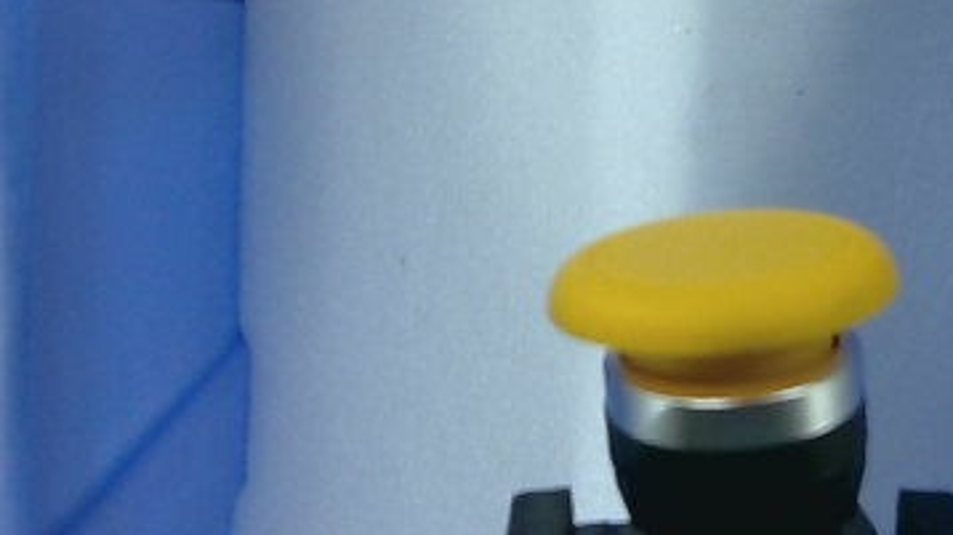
The overall length of the yellow button works out to forty-two millimetres.
The depth of the yellow button is one hundred forty-five millimetres.
